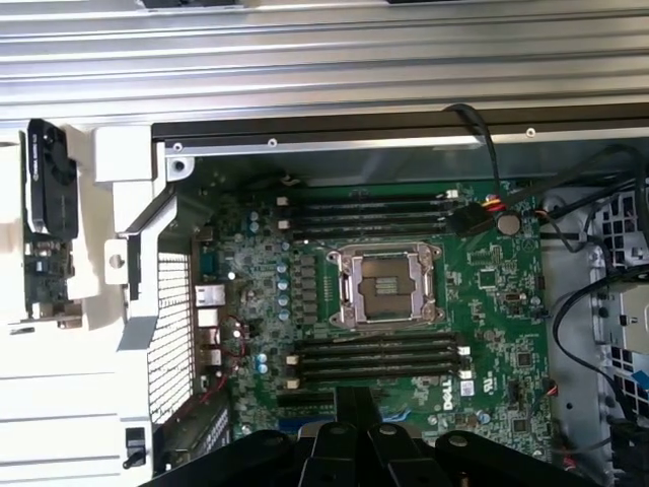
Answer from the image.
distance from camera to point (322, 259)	361 mm.
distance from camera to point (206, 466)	88 mm.
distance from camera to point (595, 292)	363 mm.
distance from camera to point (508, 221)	358 mm.
